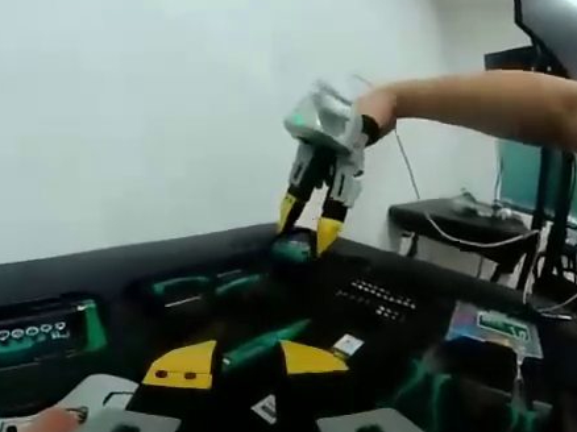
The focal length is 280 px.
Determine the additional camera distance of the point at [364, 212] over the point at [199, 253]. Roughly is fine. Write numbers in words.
Sixty centimetres.
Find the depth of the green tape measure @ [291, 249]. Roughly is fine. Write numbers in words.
Thirty-four centimetres.
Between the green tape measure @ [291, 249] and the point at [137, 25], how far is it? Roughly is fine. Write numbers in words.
Forty-five centimetres.
